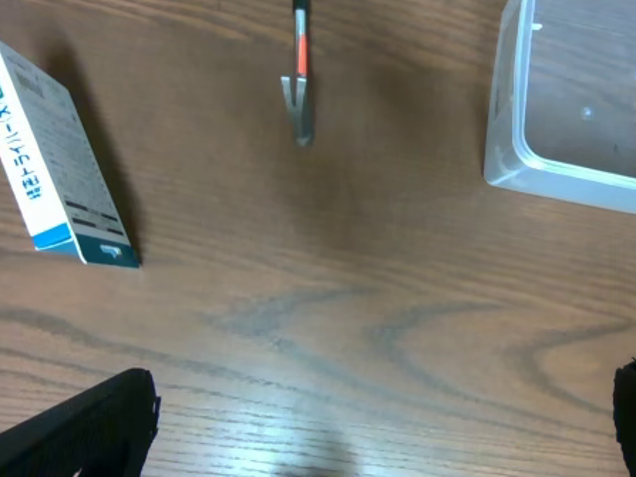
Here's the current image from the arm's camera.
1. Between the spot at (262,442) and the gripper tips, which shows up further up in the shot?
In the shot, the gripper tips appear further up.
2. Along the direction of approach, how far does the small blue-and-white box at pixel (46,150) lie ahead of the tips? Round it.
Depth-wise, along the approach, the small blue-and-white box at pixel (46,150) lies in front of the fingers by 0.19 meters.
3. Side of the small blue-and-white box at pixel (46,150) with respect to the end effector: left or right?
With the gripper as reference, the small blue-and-white box at pixel (46,150) sits to the left.
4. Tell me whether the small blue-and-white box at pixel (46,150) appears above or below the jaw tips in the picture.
The small blue-and-white box at pixel (46,150) appears above the jaw tips in the picture.
